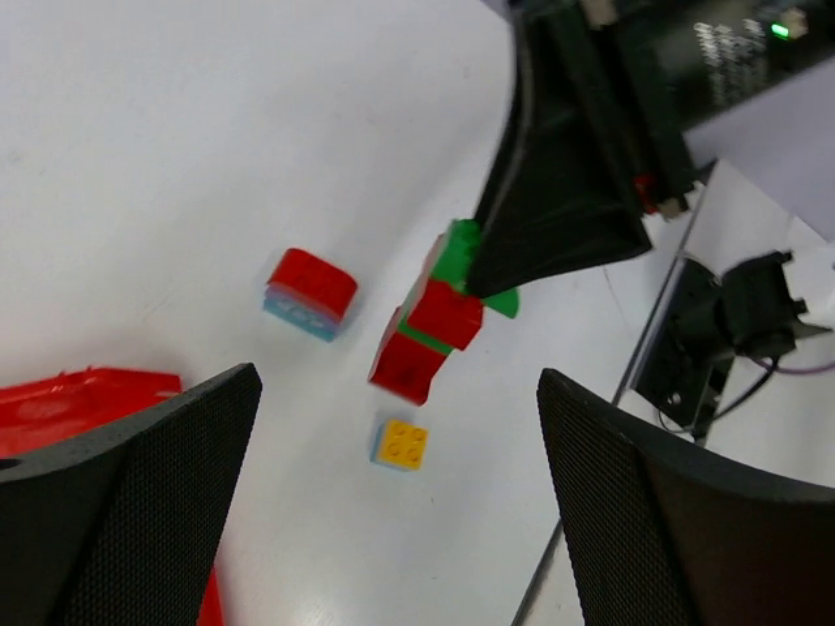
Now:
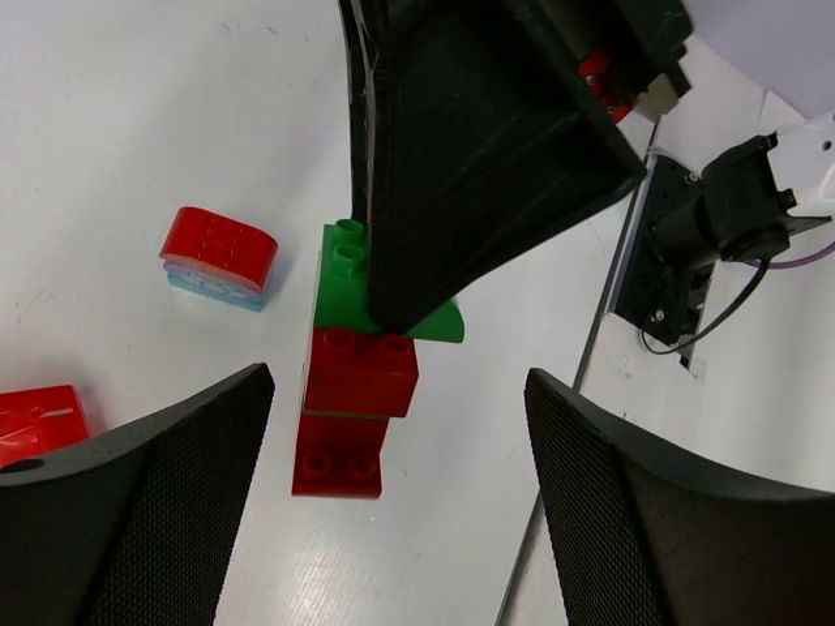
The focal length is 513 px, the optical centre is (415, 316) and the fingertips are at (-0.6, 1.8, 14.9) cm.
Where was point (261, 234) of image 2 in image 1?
[348, 277]
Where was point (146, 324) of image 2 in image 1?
[239, 337]
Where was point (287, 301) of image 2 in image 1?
[351, 337]
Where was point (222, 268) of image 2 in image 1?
[314, 298]
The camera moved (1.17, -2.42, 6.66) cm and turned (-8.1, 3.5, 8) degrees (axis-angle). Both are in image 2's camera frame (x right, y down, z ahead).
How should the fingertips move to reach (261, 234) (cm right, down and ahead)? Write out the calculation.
In image 1: (348, 277)
Lens distortion: small
Corrected for the turn = (348, 277) rotated by (8.1, -3.5, -8) degrees = (304, 215)
Disparity in x = 304 - 261 = 43 px
Pixels from centre = 304 - 415 = -111 px
Depth = (focal length * move right - pixels from centre * move ahead) / disparity = (513 * 1.17 - (-111) * 6.66) / 43 = (600.21 - (-739.26)) / 43 = 1339.47 / 43 = 31.2 cm
Right of the camera = (x - centre x) * depth / focal length = (261 - 415) * 31.2 / 513 = -9.4 cm
Down from the camera = (y - centre y) * depth / focal length = (234 - 316) * 31.2 / 513 = -5.0 cm
Offset = (right, down, depth) - fingertips = (-9.4, -5.0, 31.2) - (-0.6, 1.8, 14.9) = (-8.8, -6.8, 16.3) cm
Between the fingers? no
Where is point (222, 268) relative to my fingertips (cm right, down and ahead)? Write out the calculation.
In image 1: (314, 298)
Lens distortion: small
Corrected for the turn = (314, 298) rotated by (8.1, -3.5, -8) degrees = (273, 241)
Disparity in x = 273 - 222 = 51 px
Pixels from centre = 273 - 415 = -142 px
Depth = (focal length * move right - pixels from centre * move ahead) / disparity = (513 * 1.17 - (-142) * 6.66) / 51 = (600.21 - (-945.72)) / 51 = 1545.93 / 51 = 30.3 cm
Right of the camera = (x - centre x) * depth / focal length = (222 - 415) * 30.3 / 513 = -11.4 cm
Down from the camera = (y - centre y) * depth / focal length = (268 - 316) * 30.3 / 513 = -2.8 cm
Offset = (right, down, depth) - fingertips = (-11.4, -2.8, 30.3) - (-0.6, 1.8, 14.9) = (-10.8, -4.6, 15.4) cm
Between the fingers? no
